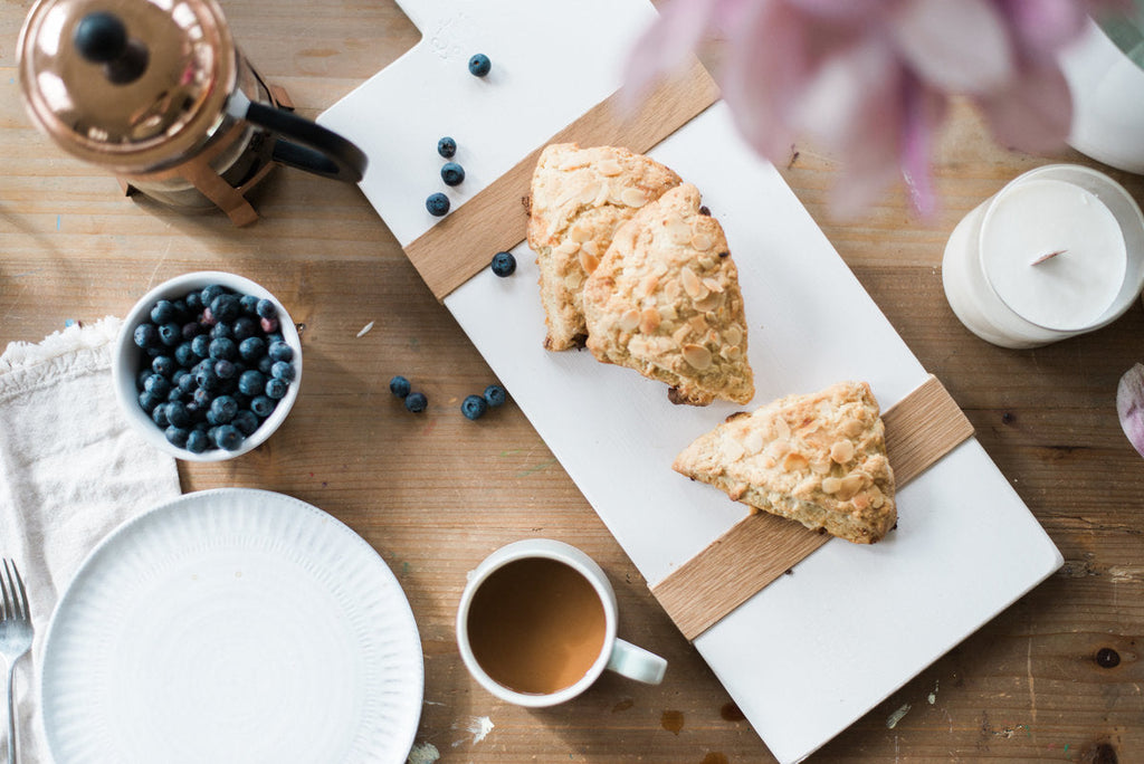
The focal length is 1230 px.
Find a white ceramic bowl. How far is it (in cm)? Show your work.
Pixel: (139, 359)
Opposite edges: (113, 370), (301, 353)
Size in pixels = sqrt((301 - 113)**2 + (370 - 353)**2) = 189 px
Actual size ~ 10.4 cm
Distance = focal length * actual size / size in pixels = 1230 * 10.4 / 189 = 67.7 cm
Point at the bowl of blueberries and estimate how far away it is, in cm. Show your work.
Pixel: (206, 365)
Opposite edges: (158, 447), (258, 285)
Size in pixels = sqrt((258 - 158)**2 + (447 - 285)**2) = 190 px
Actual size ~ 10.6 cm
Distance = focal length * actual size / size in pixels = 1230 * 10.6 / 190 = 68.6 cm
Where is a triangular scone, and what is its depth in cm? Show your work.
Pixel: (804, 462)
Opposite edges: (687, 446), (892, 474)
Size in pixels = sqrt((892 - 687)**2 + (474 - 446)**2) = 207 px
Actual size ~ 11.6 cm
Distance = focal length * actual size / size in pixels = 1230 * 11.6 / 207 = 68.9 cm
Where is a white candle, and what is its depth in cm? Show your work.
Pixel: (1064, 249)
Opposite edges: (1006, 190), (1099, 317)
Size in pixels = sqrt((1099 - 1006)**2 + (317 - 190)**2) = 157 px
Actual size ~ 9.0 cm
Distance = focal length * actual size / size in pixels = 1230 * 9.0 / 157 = 70.5 cm
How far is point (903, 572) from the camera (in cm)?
71.5
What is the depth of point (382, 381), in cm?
74.5
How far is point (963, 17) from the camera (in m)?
0.365
